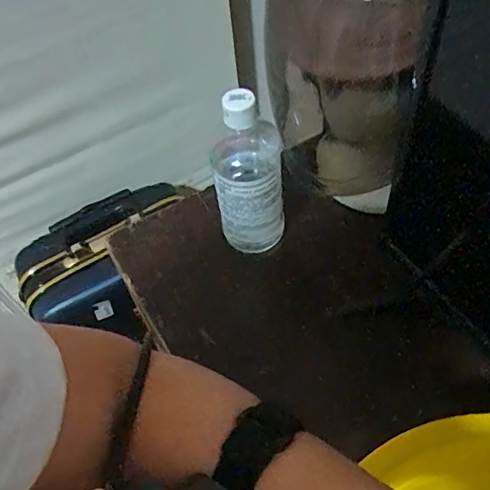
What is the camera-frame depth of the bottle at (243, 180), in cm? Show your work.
Opposite edges: (244, 88), (249, 253)
Physical size across the line of sight ≈ 16.6 cm
Apparent size = sqrt((249 - 244)^2 + (253 - 88)^2) = 165 px
Focal length ≈ 500 px
Distance = focal length * physical size / apparent size = 500 * 16.6 / 165 = 50.3 cm
